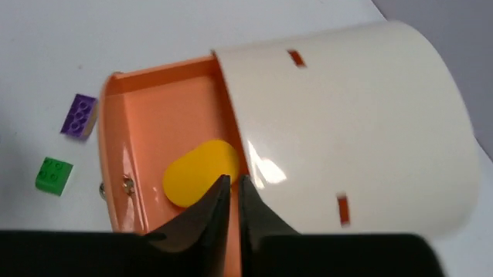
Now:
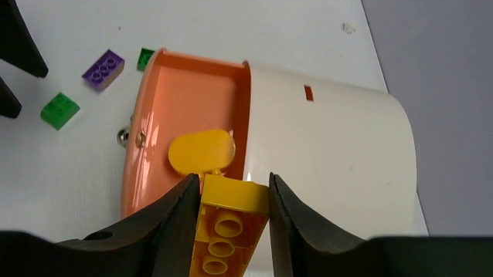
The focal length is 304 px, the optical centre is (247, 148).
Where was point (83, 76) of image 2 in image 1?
[63, 132]
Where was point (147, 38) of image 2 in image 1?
[110, 66]
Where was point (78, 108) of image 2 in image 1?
[70, 166]
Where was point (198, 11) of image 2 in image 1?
[152, 17]
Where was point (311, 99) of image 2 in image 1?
[302, 64]
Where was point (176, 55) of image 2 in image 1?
[132, 75]
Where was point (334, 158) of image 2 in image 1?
[356, 124]
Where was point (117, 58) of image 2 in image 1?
[89, 99]
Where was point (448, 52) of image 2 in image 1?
out of view
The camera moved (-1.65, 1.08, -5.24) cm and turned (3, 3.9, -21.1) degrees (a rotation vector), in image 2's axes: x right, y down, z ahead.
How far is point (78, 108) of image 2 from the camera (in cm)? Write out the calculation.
Same point in image 1: (70, 166)
Lens distortion: small
With the camera's turn undone = (70, 166) rotated by (-3, -3.9, 21.1) degrees = (45, 111)
Shift in x = 45 - 78 = -33 px
Pixels from centre = 45 - 247 = -202 px
Depth = (focal length * move right - pixels from centre * move ahead) / shift = (304 * (-1.65) - (-202) * (-5.24)) / (-33) = (-501.6 - 1058.48) / (-33) = -1560.08 / (-33) = 47.3 cm
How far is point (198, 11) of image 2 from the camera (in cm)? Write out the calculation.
Same point in image 1: (152, 17)
Lens distortion: small
With the camera's turn undone = (152, 17) rotated by (-3, -3.9, 21.1) degrees = (183, 4)
Shift in x = 183 - 198 = -15 px
Pixels from centre = 183 - 247 = -64 px
Depth = (focal length * move right - pixels from centre * move ahead) / shift = (304 * (-1.65) - (-64) * (-5.24)) / (-15) = (-501.6 - 335.36) / (-15) = -836.96 / (-15) = 55.8 cm
